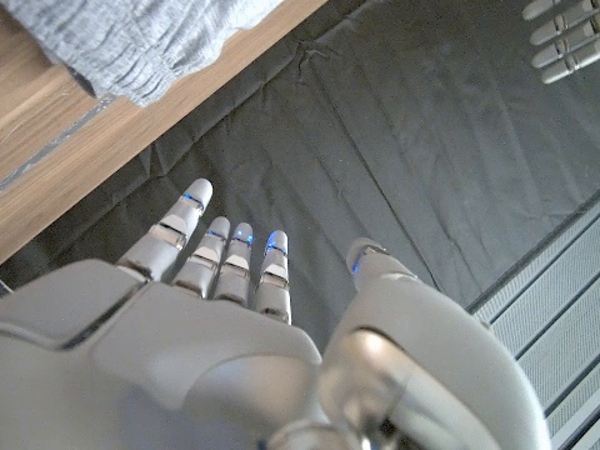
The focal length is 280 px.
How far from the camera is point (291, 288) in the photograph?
648 millimetres

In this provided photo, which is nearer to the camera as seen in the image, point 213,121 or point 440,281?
point 213,121

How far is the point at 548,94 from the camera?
84.0 centimetres

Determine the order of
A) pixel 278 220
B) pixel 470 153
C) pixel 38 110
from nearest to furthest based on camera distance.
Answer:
pixel 38 110 → pixel 278 220 → pixel 470 153

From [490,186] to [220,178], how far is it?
68.8 cm

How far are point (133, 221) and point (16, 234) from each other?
0.617 feet

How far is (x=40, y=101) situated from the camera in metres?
0.22

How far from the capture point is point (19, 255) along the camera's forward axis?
46.1 cm

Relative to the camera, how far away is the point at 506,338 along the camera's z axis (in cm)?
88.8

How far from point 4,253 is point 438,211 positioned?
3.095 feet

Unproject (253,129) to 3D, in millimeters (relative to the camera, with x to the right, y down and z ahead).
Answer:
(-104, -190, 589)

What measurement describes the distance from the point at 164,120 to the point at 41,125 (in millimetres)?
254

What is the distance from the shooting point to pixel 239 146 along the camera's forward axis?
0.58 m

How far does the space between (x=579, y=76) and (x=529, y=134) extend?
0.660 ft

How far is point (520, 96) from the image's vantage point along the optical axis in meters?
0.81

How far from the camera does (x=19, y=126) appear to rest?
0.721ft

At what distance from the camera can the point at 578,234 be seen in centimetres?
92.4

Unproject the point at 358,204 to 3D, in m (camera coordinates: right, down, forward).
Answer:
(0.130, -0.044, 0.683)

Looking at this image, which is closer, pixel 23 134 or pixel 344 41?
pixel 23 134

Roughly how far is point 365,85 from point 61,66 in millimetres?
598

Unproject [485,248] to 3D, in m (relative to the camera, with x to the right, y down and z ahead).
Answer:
(0.474, 0.057, 0.816)

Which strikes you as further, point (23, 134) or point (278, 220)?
point (278, 220)

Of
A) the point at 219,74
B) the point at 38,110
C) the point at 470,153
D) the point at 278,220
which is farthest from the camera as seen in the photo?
the point at 470,153
